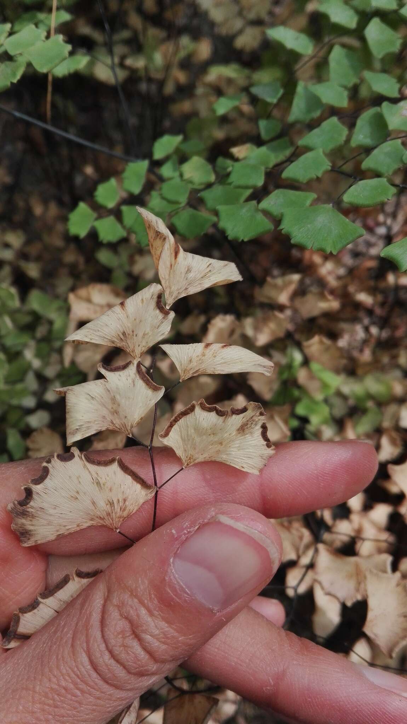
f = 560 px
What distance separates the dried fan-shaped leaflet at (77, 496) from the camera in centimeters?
9.0 centimeters
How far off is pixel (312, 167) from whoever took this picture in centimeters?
10.0 centimeters
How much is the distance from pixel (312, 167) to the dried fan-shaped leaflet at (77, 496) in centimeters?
7.0 centimeters
